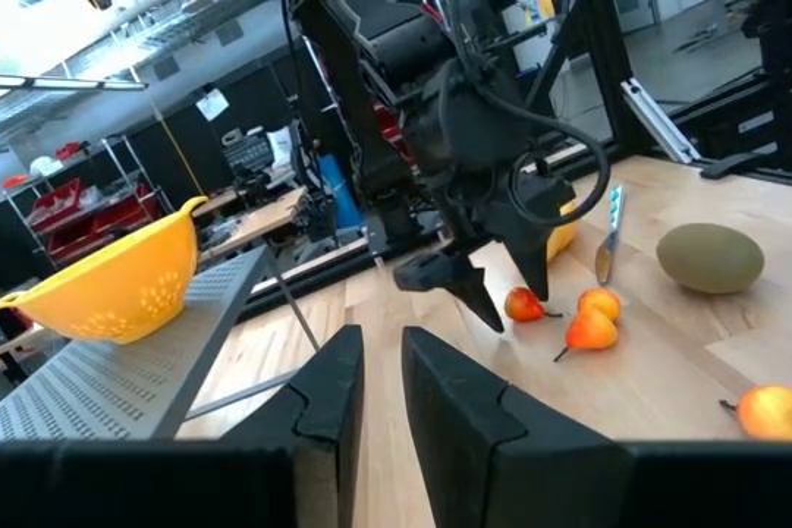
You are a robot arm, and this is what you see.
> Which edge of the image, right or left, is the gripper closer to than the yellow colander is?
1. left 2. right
2
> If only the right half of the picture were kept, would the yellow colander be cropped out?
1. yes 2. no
1
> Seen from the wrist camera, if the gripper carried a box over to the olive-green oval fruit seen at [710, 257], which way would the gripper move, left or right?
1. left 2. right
2
